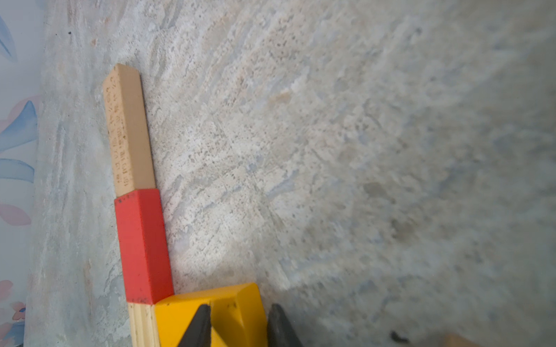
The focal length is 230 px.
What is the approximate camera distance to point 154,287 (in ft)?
0.38

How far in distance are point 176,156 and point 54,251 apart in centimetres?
23.7

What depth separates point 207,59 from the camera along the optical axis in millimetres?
117

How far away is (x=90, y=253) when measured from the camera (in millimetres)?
180

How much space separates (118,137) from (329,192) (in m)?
0.13

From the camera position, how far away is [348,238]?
0.08 m

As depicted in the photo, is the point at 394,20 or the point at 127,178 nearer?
the point at 394,20

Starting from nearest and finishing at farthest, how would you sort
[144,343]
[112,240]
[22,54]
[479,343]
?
1. [479,343]
2. [144,343]
3. [112,240]
4. [22,54]

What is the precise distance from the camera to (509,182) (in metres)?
0.07

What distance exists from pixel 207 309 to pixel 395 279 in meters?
0.07

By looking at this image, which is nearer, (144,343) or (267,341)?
(267,341)

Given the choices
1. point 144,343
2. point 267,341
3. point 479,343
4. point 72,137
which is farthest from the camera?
point 72,137

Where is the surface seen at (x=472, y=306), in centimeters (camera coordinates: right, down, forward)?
(5.1, 3.3, 6.9)

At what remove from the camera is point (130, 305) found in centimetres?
12.3

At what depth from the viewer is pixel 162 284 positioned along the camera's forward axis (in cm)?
12.0

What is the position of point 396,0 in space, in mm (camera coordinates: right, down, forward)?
(35, -49, 80)

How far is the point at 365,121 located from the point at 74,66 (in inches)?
10.30

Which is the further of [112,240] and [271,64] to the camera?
[112,240]

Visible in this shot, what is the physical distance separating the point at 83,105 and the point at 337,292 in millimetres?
241

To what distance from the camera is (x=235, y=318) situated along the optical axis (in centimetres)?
8.7

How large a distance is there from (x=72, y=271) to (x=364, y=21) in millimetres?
292

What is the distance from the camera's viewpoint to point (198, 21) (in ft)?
0.40

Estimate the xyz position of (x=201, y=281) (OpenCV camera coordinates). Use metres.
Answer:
(-0.040, 0.053, 0.116)
